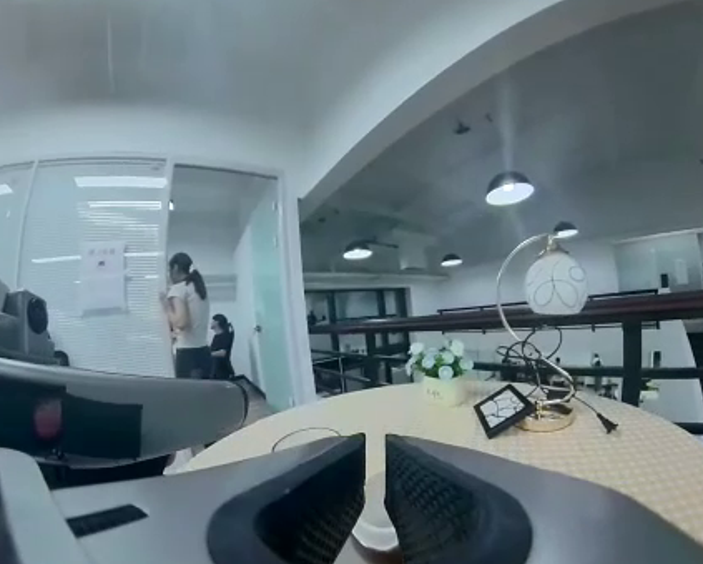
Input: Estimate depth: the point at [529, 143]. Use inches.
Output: The point at [529, 143] sits about 101.2 inches away.
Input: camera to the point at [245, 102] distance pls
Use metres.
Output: 2.005 metres or so.
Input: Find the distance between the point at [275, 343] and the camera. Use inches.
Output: Maybe 86.0 inches.
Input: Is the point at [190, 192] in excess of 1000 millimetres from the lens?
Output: yes
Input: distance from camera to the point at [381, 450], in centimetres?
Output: The point at [381, 450] sits about 41.0 centimetres away.
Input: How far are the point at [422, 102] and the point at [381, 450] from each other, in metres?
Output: Looks like 1.515 metres.
